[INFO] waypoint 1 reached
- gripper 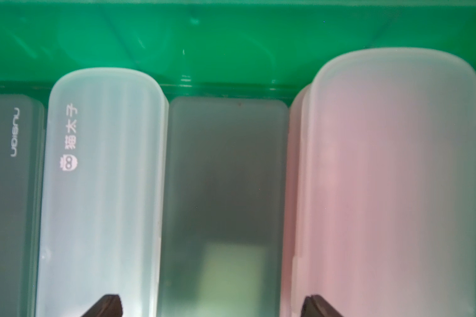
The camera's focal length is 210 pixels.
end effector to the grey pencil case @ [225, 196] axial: 0.042 metres
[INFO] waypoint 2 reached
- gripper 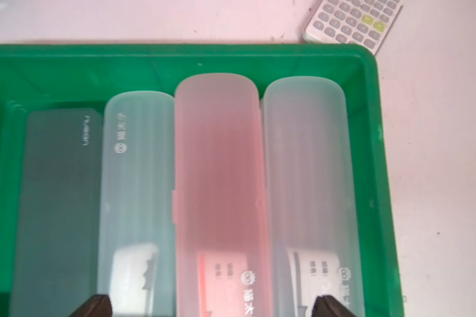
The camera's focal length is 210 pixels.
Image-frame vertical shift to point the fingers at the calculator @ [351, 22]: Up
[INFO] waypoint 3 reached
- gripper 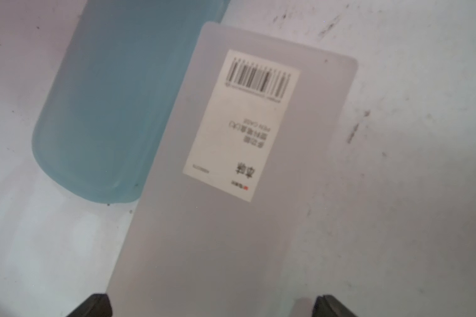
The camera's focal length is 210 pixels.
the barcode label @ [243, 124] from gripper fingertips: 0.078 metres
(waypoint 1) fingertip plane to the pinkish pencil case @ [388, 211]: 0.026 metres
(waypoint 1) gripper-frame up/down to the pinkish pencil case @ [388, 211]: 0.032 metres up
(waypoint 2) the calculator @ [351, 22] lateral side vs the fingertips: Right
